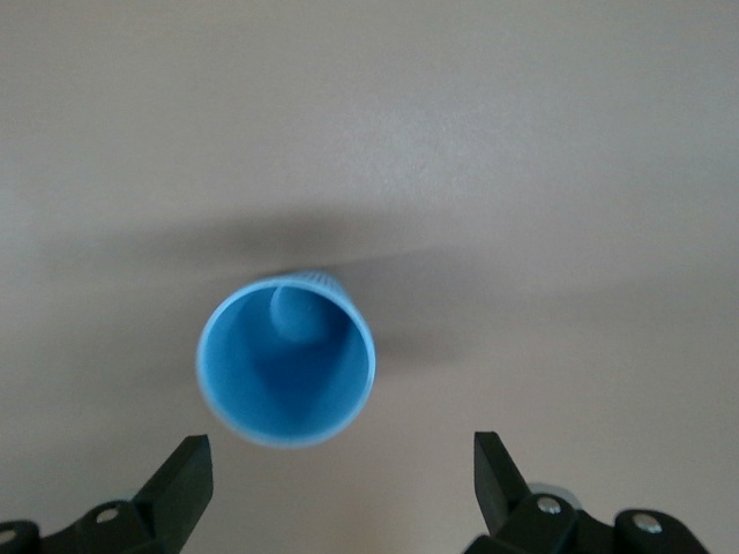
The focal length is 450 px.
Tell me how far into the scene pixel (8, 144) sits, measured from the camera. [mm] Answer in JSON.
Answer: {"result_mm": 284}
Looking at this photo, what's the depth of pixel (31, 466) in mm? Answer in JSON.
Answer: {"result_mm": 327}
From the camera, how far is pixel (61, 263) in mm? Answer in JSON.
Answer: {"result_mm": 300}
How far away does pixel (171, 196) sit from the point where this was shot in mm? Answer in JSON.
Answer: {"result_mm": 296}
I'd like the distance from the camera to pixel (297, 459). [mm] Answer in JSON.
Answer: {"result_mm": 335}
Give me the range from the camera to pixel (49, 296). [mm] Answer in JSON.
Answer: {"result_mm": 304}
Is pixel (270, 360) less than 200 mm from the camera? Answer in JSON.
Answer: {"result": false}
